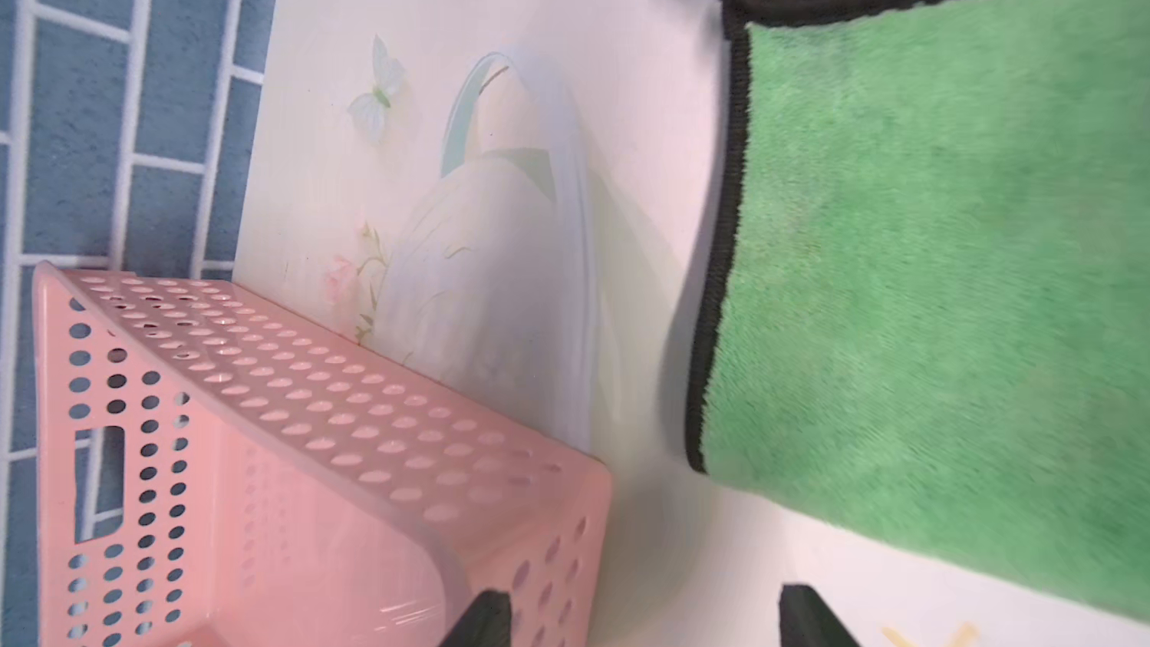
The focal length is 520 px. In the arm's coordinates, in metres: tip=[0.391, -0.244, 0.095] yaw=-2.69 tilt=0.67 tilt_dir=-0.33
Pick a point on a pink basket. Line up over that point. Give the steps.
Pink basket: at (280, 506)
Where the gripper would land: (768, 458)
Error right in the image ≈ -0.299 m
Error up in the image ≈ -0.073 m
Image right, in the arm's axes = (cos(yaw), sin(yaw)) = (cos(-2.69), sin(-2.69)) = (-0.900, -0.436)
Image up, in the arm's axes = (-sin(yaw), cos(yaw)) = (0.436, -0.900)
Move = error right · image right + error up · image up = -0.299 · (-0.900, -0.436) + (-0.073) · (0.436, -0.900) = (0.237, 0.196) m
Goal = tip + move = (0.391, -0.244) + (0.237, 0.196) = (0.628, -0.048) m
Distance to move = √(0.237² + 0.196²) = 0.308 m
Lined up before moving (within 0.02 m)? 0.308 ≥ 0.02, so no
